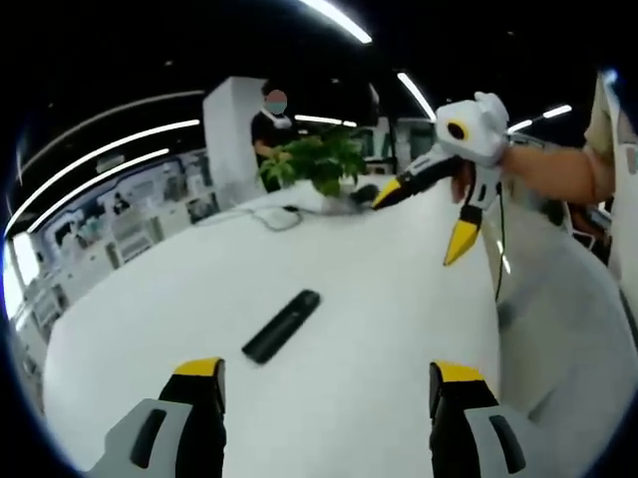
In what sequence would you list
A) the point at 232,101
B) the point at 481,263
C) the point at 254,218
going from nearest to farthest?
the point at 481,263 < the point at 254,218 < the point at 232,101

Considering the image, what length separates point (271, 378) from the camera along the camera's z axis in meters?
0.217

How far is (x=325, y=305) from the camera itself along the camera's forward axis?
0.330 meters

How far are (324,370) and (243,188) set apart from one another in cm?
313.5

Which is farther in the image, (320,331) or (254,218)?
(254,218)

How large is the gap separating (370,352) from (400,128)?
4.771 metres

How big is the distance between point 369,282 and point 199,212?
3049 mm

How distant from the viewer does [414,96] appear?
3148mm

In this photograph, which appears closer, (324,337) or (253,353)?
(253,353)

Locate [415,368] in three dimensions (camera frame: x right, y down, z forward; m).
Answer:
(0.100, 0.131, 0.208)

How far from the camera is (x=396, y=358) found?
0.747ft

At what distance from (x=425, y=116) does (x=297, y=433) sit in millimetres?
4850

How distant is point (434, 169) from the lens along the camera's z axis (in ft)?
0.722

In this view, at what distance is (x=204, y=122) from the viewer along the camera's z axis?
8.537 feet

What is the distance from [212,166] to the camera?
114.73 inches

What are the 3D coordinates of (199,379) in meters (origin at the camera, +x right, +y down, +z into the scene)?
(-0.057, 0.054, 0.068)

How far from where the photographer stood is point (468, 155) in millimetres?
184

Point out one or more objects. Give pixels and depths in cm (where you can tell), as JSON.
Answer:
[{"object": "white cable", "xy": [261, 215]}, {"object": "leafy green plant", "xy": [317, 165], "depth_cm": 63.3}]
